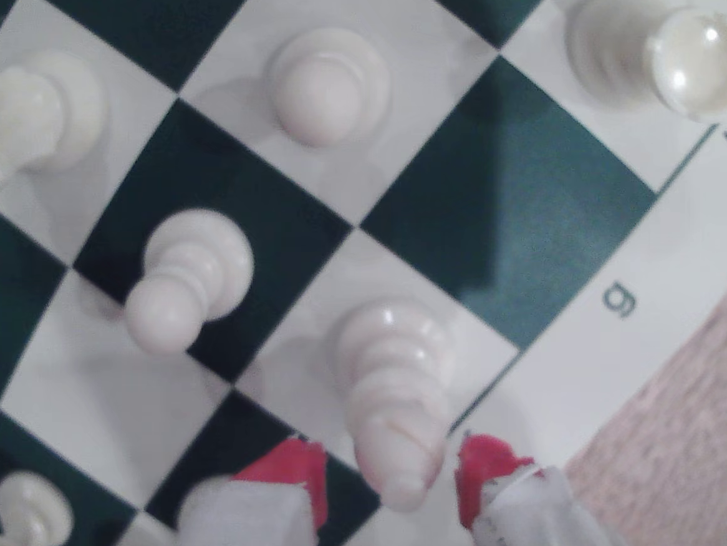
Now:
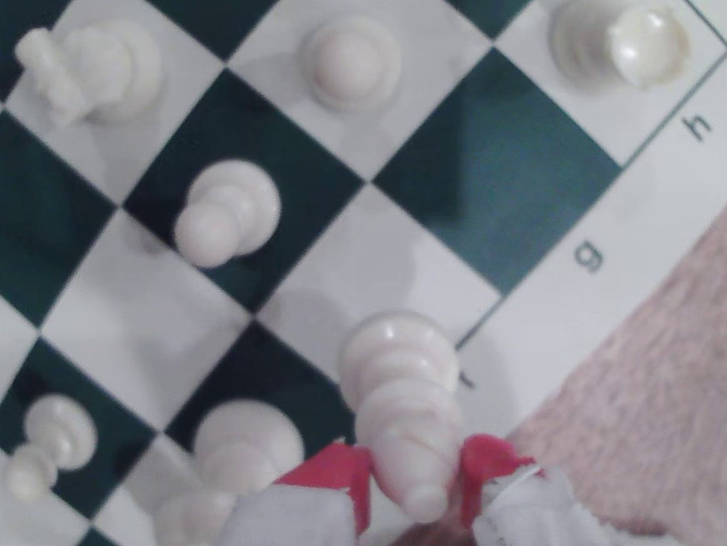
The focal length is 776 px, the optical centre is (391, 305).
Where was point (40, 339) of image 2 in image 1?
[0, 413]
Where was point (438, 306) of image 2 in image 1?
[446, 365]
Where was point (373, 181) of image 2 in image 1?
[361, 226]
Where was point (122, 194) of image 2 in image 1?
[71, 253]
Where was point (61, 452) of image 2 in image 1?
[35, 534]
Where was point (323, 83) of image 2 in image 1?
[288, 125]
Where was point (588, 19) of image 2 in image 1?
[615, 21]
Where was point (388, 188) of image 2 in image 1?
[380, 233]
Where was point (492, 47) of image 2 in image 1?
[499, 56]
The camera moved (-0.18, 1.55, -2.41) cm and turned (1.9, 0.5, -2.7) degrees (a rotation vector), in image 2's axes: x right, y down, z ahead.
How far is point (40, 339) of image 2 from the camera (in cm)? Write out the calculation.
Match in image 1: (0, 413)
Lens distortion: too large to triangulate
Estimated depth ≈ 16.4 cm
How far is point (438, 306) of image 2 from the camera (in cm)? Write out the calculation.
Match in image 1: (446, 365)
Lens distortion: small
With the camera's turn undone = (446, 365) rotated by (-1.9, -0.5, 2.7) degrees = (436, 393)
Shift in y = 393 - 306 = 87 px
Pixels from centre = 393 - 305 = 88 px
Depth = (focal length * move down - pixels from centre * move ahead) / shift = (776 * 1.55 - 88 * (-2.41)) / 87 = (1202.8 - (-212.08)) / 87 = 1414.88 / 87 = 16.3 cm
